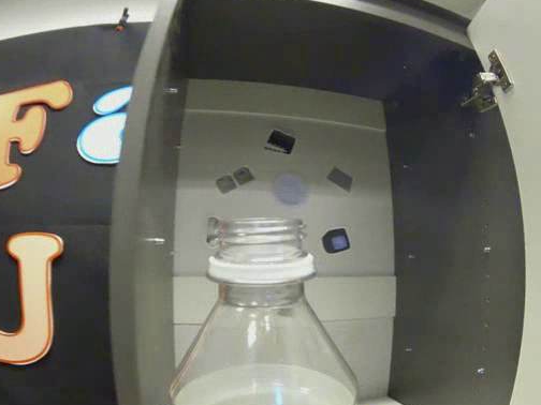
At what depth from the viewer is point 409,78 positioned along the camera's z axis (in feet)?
1.675

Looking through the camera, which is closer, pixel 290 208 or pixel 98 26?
pixel 290 208

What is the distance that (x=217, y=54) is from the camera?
46.8cm

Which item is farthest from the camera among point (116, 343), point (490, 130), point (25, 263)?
point (25, 263)

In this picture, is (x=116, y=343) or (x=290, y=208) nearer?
(x=116, y=343)

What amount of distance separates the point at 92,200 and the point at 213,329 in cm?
59.2

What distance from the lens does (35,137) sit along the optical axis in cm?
61.6

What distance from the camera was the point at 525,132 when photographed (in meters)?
0.275

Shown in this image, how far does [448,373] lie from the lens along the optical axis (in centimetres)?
35.9

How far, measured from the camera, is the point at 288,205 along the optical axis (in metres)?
0.532

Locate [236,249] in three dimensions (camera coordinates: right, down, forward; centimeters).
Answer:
(-1.0, 1.6, 10.5)

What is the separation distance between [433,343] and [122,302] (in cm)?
42.1

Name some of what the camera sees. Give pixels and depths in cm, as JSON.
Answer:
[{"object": "hinge", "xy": [487, 81], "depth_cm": 32.0}]

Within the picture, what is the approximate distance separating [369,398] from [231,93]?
637 millimetres

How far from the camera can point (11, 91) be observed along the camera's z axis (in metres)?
0.639

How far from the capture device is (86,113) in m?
0.662

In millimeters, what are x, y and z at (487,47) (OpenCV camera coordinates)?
(255, -228, 311)

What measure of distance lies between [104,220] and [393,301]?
0.540 m
